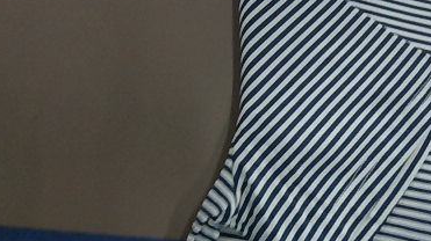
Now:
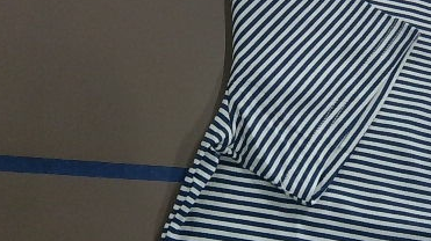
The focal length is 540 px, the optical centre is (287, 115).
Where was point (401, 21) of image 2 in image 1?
out of view
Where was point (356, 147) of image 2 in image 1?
[387, 218]
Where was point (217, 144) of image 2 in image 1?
[217, 216]
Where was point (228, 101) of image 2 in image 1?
[232, 162]
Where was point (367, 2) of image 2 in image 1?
[405, 40]
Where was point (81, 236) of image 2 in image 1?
out of view
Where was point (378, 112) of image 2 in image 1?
[415, 175]
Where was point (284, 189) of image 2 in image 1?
out of view
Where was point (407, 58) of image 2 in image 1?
out of view
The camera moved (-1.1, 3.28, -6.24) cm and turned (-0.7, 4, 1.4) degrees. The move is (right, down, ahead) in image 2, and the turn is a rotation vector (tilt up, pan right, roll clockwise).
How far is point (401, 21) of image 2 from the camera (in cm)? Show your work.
Same point in image 1: out of view, so can't triangulate
Estimated depth ~ 42.2 cm
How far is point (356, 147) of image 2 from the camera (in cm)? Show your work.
Same point in image 1: (387, 218)
Lens distortion: small
Corrected for the turn = (387, 218) rotated by (0.7, -4, -1.4) degrees = (351, 208)
Shift in y = 208 - 147 = 61 px
Pixels from centre = 208 - 115 = 93 px
Depth = (focal length * move down - pixels from centre * move ahead) / shift = (540 * 3.28 - 93 * (-6.24)) / 61 = (1771.2 - (-580.32)) / 61 = 2351.52 / 61 = 38.5 cm
